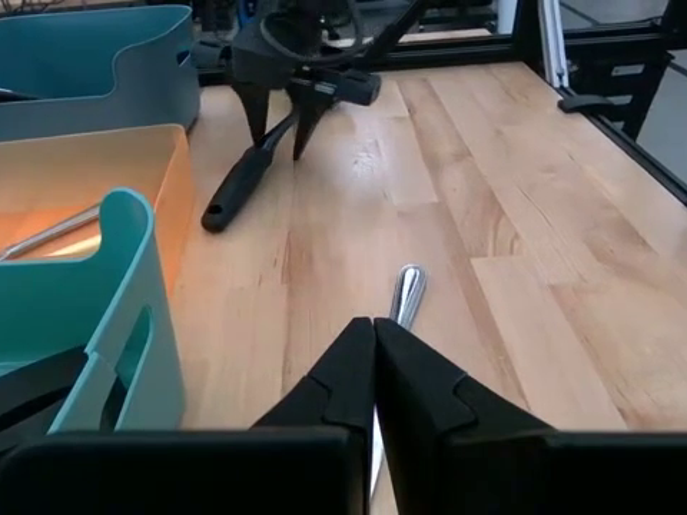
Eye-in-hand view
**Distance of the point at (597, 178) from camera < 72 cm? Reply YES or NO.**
YES

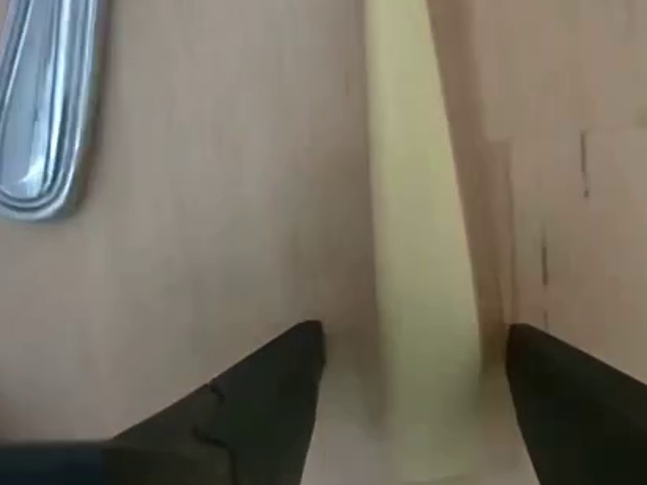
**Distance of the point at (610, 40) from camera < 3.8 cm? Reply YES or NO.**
NO

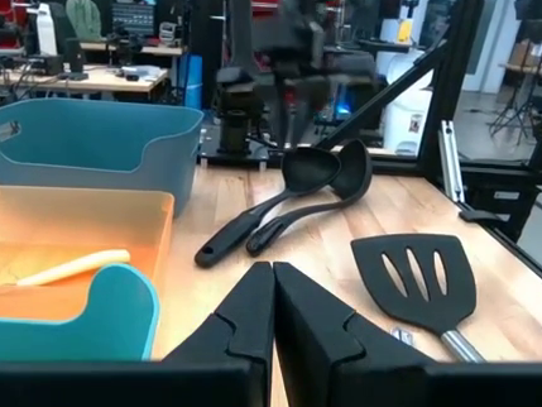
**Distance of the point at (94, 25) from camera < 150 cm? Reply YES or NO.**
NO

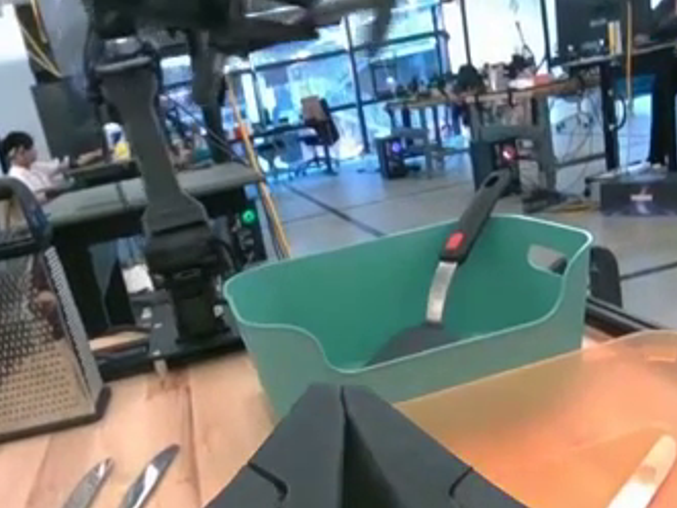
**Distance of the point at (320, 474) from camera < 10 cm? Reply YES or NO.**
YES

